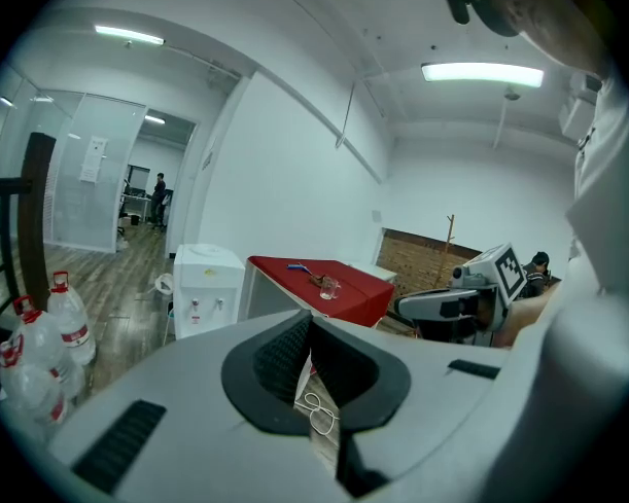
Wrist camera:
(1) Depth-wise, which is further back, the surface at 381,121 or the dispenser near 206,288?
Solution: The surface at 381,121 is the more distant one.
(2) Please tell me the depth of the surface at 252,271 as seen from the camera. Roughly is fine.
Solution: 4 feet from the camera.
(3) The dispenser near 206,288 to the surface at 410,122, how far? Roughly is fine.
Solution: About 11 feet apart.
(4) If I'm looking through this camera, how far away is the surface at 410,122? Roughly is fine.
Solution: I'd estimate 6 feet.
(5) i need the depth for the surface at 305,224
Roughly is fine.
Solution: Its depth is about 5 feet.
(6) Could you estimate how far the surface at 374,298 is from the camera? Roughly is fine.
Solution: Close to 3 feet.
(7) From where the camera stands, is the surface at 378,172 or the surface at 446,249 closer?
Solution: It looks like the surface at 446,249 is nearer.
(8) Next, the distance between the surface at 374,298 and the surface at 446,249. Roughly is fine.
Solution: approx 5 feet
